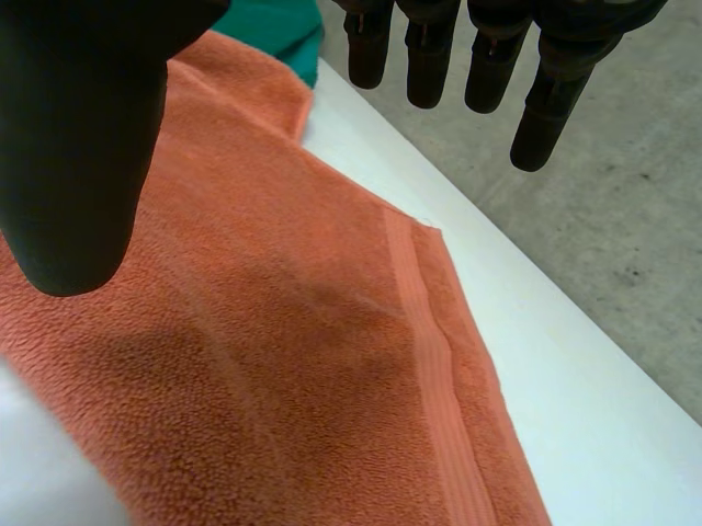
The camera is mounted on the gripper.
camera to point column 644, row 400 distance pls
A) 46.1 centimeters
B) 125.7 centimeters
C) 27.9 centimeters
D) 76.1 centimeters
A) 46.1 centimeters
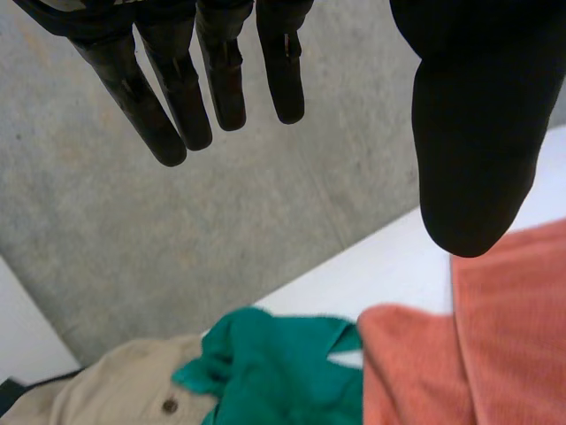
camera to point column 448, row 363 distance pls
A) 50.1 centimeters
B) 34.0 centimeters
B) 34.0 centimeters
